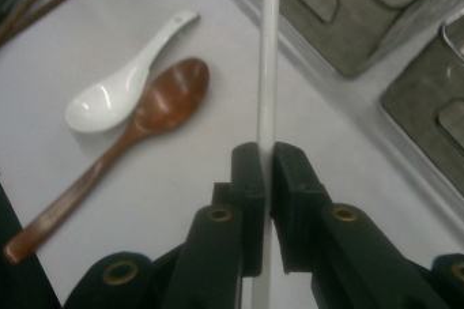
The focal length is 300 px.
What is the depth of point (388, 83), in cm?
22.9
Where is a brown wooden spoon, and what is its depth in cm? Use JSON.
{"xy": [170, 101], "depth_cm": 20.8}
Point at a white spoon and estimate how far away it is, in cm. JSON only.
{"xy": [102, 106], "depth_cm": 21.2}
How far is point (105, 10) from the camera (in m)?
0.255
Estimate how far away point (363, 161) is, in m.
0.211
